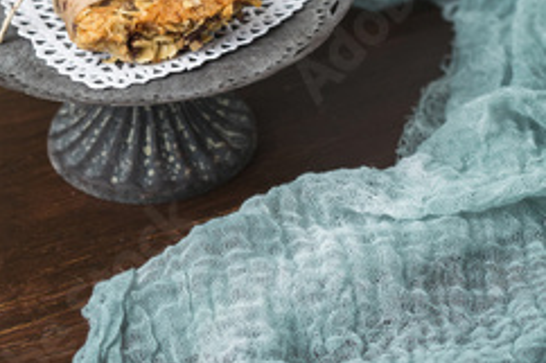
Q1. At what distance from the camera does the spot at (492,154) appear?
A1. 32.4 inches

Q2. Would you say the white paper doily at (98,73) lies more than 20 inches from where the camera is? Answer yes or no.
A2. yes

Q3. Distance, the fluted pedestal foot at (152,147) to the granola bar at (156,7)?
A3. 2.6 inches

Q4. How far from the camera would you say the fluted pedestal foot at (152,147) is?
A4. 33.2 inches

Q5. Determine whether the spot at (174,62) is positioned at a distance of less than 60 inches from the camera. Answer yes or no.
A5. yes

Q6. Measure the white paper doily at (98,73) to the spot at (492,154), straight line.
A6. 5.9 inches

